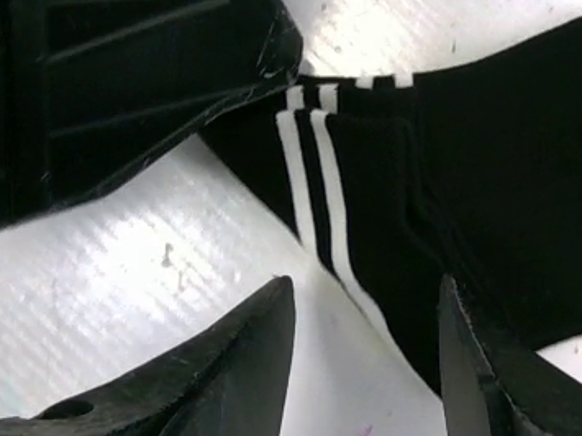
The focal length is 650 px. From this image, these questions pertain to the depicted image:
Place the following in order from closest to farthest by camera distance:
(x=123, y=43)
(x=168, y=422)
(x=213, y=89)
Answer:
(x=168, y=422) → (x=123, y=43) → (x=213, y=89)

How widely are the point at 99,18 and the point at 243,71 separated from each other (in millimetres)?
41

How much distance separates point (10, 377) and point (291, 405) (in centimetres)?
7.4

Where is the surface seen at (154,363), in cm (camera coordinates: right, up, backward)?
(-2.0, -2.2, -10.0)

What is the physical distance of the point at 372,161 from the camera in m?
0.16

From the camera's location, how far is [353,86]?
16.2cm

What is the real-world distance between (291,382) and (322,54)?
3.37 inches

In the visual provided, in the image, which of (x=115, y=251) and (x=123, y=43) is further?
(x=115, y=251)

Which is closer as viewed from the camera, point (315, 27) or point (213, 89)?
point (213, 89)

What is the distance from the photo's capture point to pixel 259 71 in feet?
0.46

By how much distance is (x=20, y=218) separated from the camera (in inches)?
3.69

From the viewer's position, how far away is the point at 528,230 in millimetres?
158

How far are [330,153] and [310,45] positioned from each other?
0.03 meters

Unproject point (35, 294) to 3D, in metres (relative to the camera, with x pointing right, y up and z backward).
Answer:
(-0.066, -0.020, -0.178)

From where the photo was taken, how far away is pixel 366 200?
0.16 m

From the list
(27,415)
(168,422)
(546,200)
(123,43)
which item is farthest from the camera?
(27,415)

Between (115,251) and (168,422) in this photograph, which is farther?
(115,251)

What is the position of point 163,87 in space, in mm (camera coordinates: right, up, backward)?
(-23, 23, -120)

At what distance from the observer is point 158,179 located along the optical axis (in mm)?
173

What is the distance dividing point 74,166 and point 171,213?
0.07 metres

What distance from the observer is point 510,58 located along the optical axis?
0.517 feet

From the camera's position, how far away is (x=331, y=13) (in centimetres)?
16.6
